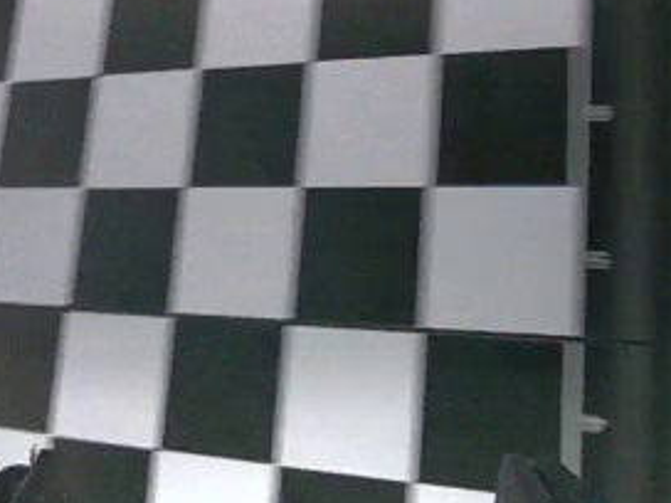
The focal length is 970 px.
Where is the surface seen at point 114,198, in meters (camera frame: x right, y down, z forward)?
(-0.058, -0.014, 0.249)

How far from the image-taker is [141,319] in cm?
24.0

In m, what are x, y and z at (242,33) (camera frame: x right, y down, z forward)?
(-0.024, -0.056, 0.244)

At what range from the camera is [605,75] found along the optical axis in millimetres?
211

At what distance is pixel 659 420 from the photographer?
210 mm

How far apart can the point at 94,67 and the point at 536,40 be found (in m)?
0.119

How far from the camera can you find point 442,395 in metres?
0.211

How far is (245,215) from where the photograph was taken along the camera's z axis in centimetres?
23.5

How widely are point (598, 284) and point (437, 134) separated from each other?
1.90 inches

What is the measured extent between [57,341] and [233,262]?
0.054m

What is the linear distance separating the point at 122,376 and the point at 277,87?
0.081m

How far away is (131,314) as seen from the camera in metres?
0.241

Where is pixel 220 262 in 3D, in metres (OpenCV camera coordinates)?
(-0.028, 0.002, 0.235)

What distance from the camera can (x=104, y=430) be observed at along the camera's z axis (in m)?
0.238

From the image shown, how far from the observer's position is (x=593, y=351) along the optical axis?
203 mm

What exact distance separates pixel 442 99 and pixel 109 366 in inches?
4.12

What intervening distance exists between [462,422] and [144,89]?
11.8 cm

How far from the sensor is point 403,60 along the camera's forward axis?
227 millimetres
